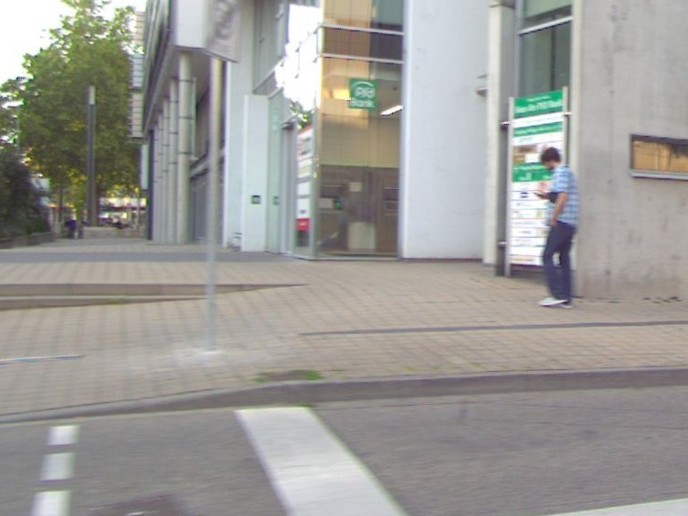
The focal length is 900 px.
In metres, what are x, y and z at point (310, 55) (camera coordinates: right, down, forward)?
(-0.53, -3.45, 16.44)

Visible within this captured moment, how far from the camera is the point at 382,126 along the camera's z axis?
22653 mm

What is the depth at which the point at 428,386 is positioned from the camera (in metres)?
7.37

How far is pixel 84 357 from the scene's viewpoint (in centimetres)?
894

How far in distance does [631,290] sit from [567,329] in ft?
8.24

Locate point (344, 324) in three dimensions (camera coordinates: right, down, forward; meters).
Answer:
(0.03, 0.69, 9.93)

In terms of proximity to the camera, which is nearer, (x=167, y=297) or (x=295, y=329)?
(x=295, y=329)

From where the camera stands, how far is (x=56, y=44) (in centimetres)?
8383

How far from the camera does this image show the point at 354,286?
39.6 feet

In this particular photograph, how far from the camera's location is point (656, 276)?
11985 millimetres

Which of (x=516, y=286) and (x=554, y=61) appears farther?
(x=554, y=61)

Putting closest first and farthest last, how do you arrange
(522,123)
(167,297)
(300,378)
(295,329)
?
(300,378)
(295,329)
(167,297)
(522,123)

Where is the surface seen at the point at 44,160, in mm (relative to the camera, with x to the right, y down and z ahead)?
(-23997, -7787, 80940)

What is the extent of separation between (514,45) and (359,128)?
929 cm

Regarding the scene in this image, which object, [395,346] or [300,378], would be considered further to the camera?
[395,346]

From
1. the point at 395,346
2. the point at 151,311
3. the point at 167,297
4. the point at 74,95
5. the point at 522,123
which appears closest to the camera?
the point at 395,346

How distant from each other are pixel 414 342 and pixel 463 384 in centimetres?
166

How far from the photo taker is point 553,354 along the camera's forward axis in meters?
8.42

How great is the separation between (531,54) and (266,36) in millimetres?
12104

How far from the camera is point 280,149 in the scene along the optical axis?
2009 centimetres

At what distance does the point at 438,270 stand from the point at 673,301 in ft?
12.5

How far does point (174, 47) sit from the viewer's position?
30248 millimetres

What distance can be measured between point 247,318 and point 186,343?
53.4 inches
